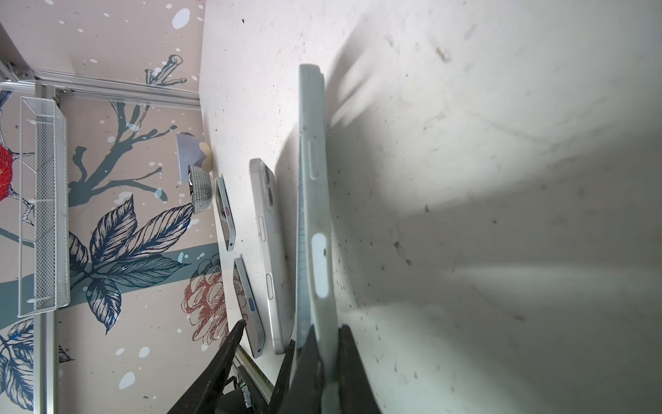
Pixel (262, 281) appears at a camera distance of 13.1 in.
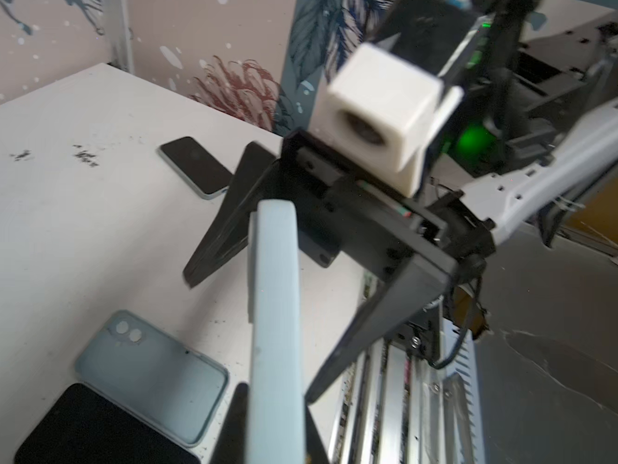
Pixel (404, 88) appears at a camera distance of 3.5 in.
